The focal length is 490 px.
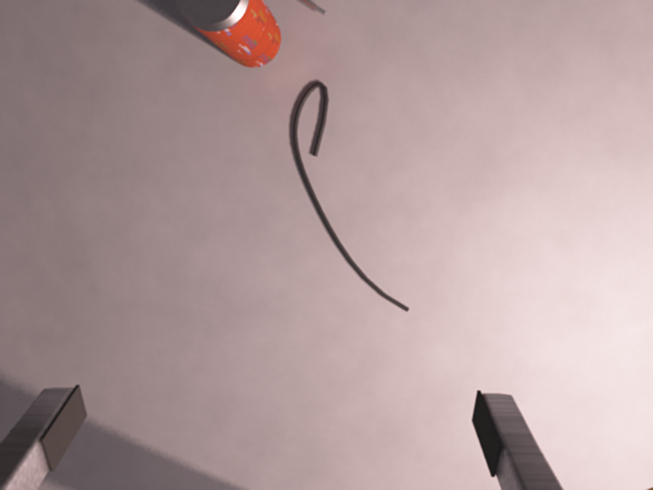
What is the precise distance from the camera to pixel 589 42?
443 mm

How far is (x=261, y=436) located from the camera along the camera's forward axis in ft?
1.73

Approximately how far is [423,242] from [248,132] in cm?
20.2

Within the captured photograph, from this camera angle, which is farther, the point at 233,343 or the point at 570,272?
the point at 233,343

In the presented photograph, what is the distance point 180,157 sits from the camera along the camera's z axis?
1.599 feet

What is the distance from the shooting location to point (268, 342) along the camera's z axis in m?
0.51

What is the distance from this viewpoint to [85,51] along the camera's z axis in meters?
0.48

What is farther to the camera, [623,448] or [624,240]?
[623,448]

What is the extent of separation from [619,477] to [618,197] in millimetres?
286

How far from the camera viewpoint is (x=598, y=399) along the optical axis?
49.3 cm

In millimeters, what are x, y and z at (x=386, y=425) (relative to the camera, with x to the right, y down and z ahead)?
(63, 188, 514)

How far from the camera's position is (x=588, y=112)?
0.45 metres

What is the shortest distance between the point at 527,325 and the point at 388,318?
0.14 meters

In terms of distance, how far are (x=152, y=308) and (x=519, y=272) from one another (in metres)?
0.37

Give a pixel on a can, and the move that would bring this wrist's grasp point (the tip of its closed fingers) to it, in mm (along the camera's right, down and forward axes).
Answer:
(236, 28), offset (-53, -188, 237)

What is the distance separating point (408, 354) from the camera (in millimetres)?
501

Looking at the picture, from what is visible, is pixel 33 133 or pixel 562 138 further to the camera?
pixel 33 133

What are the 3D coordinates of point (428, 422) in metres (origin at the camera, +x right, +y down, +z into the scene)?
(0.106, 0.183, 0.510)
